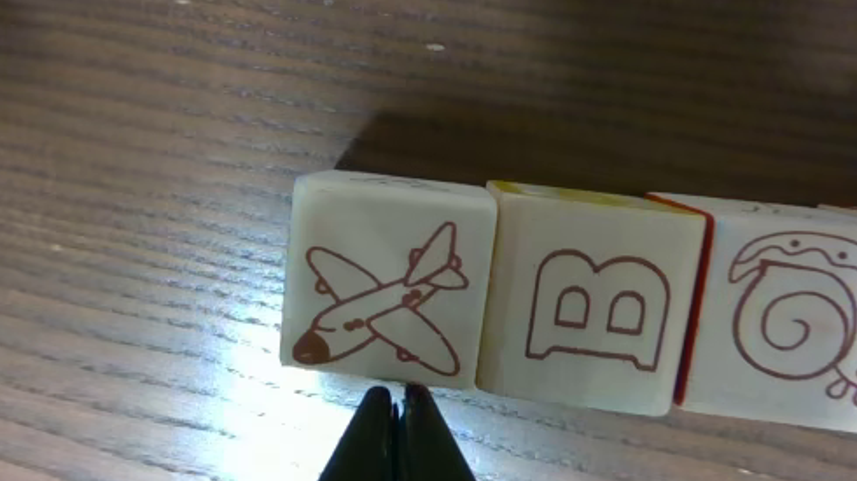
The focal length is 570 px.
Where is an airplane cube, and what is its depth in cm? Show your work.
Location: (390, 301)
Edge pixels: (288, 266), (487, 289)
Size in pixels = √((487 − 288)² + (289 − 266)²) = 200 px
Actual size ≈ 2.9 cm
Depth = focal length × actual size ÷ size in pixels = 570 × 2.9 ÷ 200 = 8.3 cm
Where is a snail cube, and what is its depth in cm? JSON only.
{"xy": [812, 329], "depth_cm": 7.8}
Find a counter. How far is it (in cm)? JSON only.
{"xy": [62, 175], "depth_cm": 11.8}
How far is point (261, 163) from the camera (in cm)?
11.3
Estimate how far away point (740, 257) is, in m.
0.078
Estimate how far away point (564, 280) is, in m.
0.080
